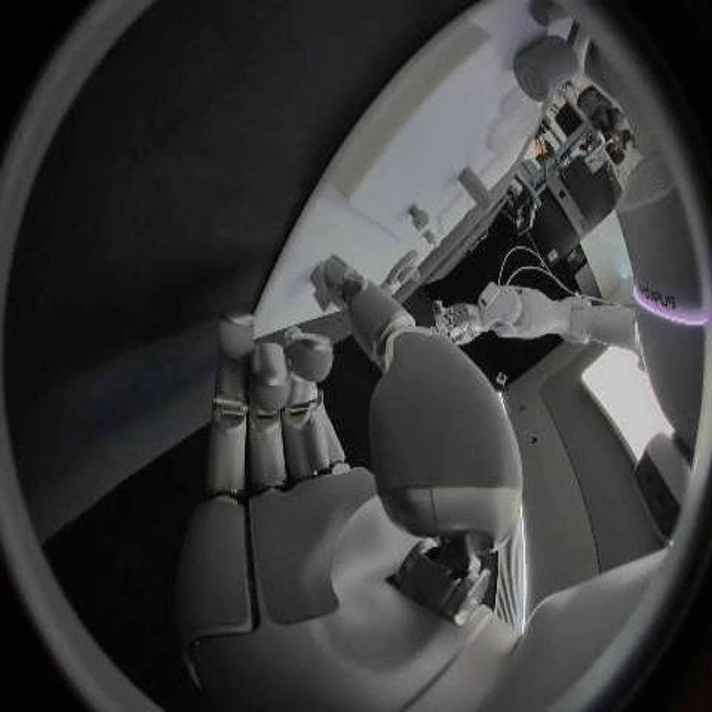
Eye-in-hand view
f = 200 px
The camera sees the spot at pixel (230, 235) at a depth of 0.077 m.
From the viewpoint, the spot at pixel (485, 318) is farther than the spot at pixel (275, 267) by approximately 0.281 m.
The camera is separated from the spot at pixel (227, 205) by 0.065 m.
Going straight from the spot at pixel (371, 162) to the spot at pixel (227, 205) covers 0.066 m.
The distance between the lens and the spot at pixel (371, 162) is 0.076 m.
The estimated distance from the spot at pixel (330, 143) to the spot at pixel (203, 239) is 0.068 m.
